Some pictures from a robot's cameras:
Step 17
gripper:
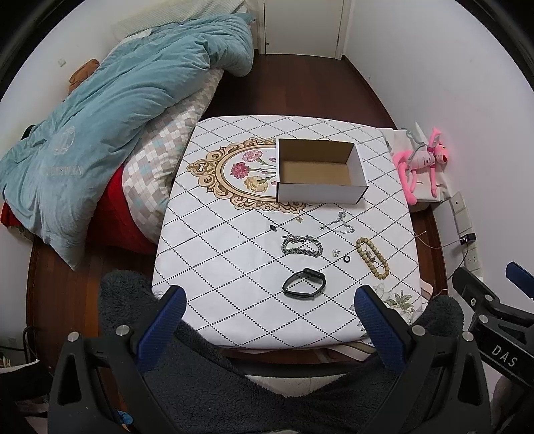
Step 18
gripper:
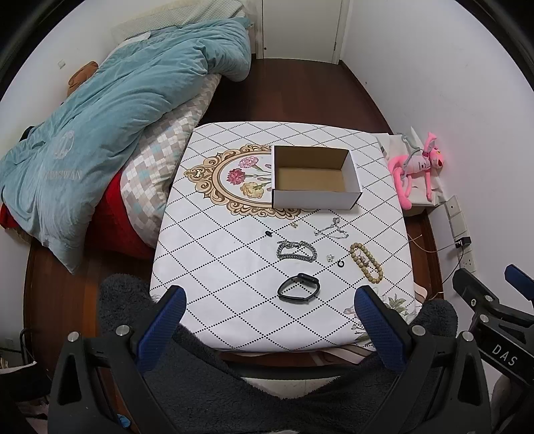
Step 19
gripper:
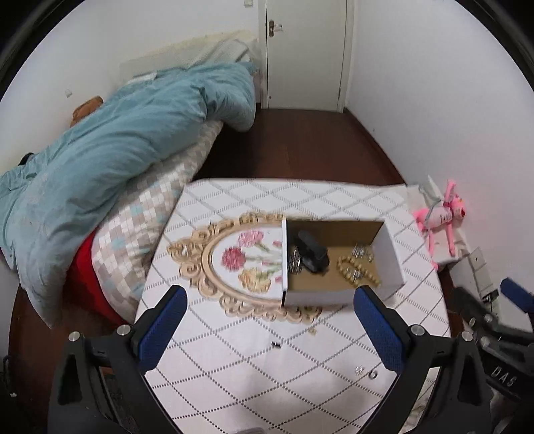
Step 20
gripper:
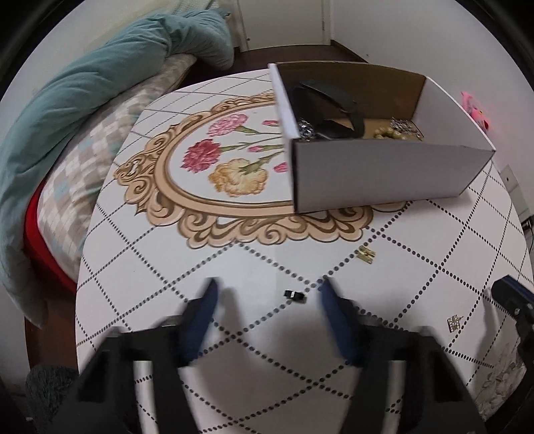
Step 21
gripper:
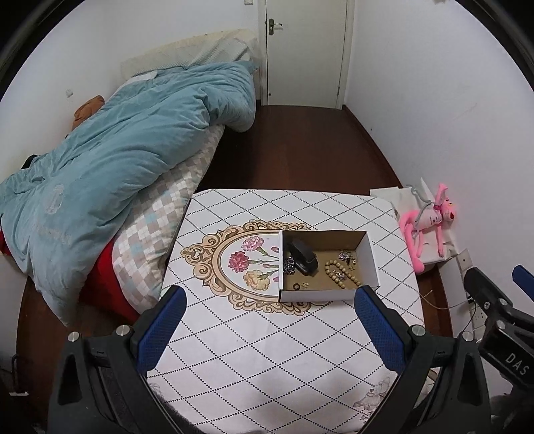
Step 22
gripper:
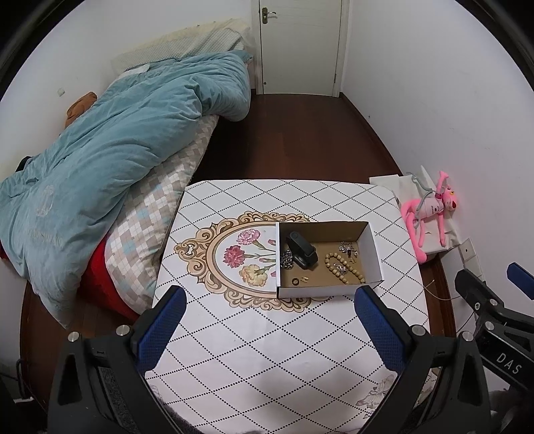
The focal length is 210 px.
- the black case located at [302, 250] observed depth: 14.2 inches
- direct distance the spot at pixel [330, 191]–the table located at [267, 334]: 14.3 inches
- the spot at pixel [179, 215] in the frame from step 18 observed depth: 17.1 inches
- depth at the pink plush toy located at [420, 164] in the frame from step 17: 28.9 inches
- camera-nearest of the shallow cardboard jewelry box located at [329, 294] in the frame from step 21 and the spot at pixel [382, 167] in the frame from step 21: the shallow cardboard jewelry box located at [329, 294] in the frame from step 21
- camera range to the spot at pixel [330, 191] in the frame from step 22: 19.7 inches
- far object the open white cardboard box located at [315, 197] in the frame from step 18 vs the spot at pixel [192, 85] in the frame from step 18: the spot at pixel [192, 85] in the frame from step 18
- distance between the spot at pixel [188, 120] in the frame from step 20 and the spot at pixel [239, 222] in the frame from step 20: 7.1 inches
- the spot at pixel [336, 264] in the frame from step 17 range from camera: 14.9 inches
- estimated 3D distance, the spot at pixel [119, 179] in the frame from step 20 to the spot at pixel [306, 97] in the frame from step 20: 9.4 inches
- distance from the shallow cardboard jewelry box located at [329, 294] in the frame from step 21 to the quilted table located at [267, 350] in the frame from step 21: 5.9 inches
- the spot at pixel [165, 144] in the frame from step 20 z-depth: 8.6 inches
